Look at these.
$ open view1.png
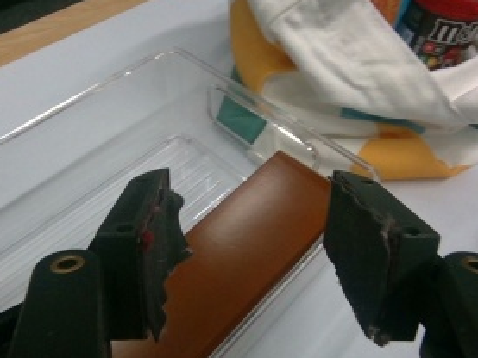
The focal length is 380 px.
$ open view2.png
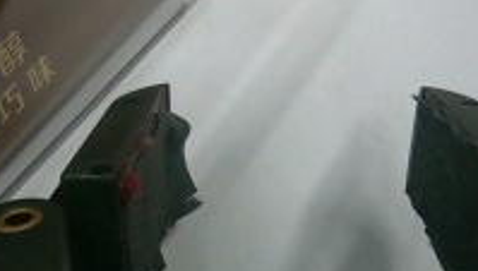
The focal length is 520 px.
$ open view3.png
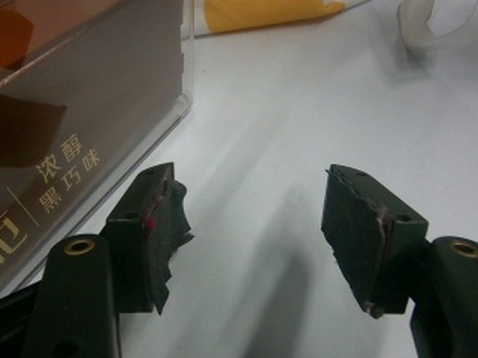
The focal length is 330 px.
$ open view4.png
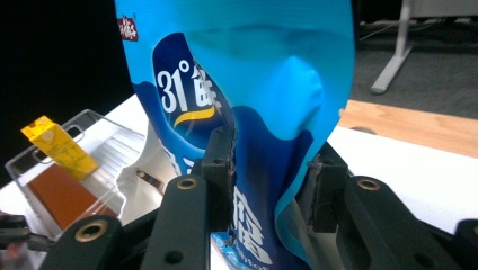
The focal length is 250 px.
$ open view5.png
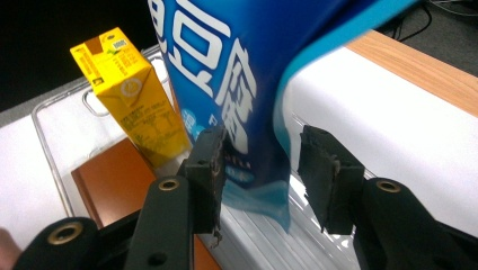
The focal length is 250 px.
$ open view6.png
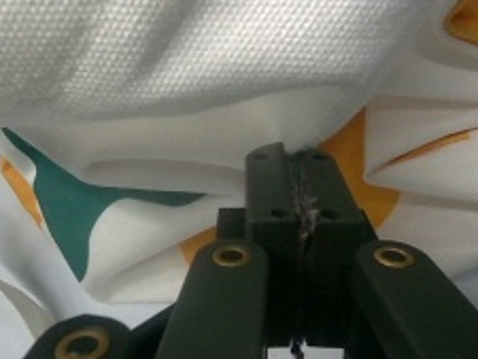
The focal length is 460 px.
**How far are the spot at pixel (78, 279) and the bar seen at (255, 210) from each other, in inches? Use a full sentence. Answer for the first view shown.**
The distance separating the spot at pixel (78, 279) and the bar seen at (255, 210) is roughly 5 inches.

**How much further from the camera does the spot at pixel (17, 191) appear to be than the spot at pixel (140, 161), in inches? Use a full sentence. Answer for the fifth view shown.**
The depth of the spot at pixel (17, 191) exceeds that of the spot at pixel (140, 161) by 2 inches.

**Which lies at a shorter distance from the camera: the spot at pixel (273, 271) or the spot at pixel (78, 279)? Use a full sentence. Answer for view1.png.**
Of the spot at pixel (273, 271) and the spot at pixel (78, 279), nearest the camera position is the spot at pixel (78, 279).

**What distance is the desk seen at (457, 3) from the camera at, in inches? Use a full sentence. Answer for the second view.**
The estimated depth of the desk seen at (457, 3) from the camera is 6 inches.

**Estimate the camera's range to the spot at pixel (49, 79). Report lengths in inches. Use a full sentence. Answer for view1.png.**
The spot at pixel (49, 79) has a depth from the camera of 13 inches.

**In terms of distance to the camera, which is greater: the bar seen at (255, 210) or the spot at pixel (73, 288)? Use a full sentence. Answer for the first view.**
In terms of distance to the camera, between the bar seen at (255, 210) and the spot at pixel (73, 288) the larger belongs to the bar seen at (255, 210).

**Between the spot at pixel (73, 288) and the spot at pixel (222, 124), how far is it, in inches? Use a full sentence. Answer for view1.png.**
Going straight from the spot at pixel (222, 124) to the spot at pixel (73, 288) covers 10 inches.

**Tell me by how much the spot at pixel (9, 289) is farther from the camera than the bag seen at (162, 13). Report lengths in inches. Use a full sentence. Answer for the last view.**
The camera's distance to the spot at pixel (9, 289) is greater than its distance to the bag seen at (162, 13) by 6 inches.

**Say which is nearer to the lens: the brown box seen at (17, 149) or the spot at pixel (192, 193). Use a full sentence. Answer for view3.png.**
In the depth comparison of the brown box seen at (17, 149) and the spot at pixel (192, 193), the closer one is the brown box seen at (17, 149).

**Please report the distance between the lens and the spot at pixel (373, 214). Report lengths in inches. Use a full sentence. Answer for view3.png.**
The camera is separated from the spot at pixel (373, 214) by 3 inches.

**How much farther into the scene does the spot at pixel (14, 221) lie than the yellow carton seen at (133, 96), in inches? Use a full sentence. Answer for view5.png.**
Measured from the camera, the spot at pixel (14, 221) sits behind the yellow carton seen at (133, 96) by 2 inches.

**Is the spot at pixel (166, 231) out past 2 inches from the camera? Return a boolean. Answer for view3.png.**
True

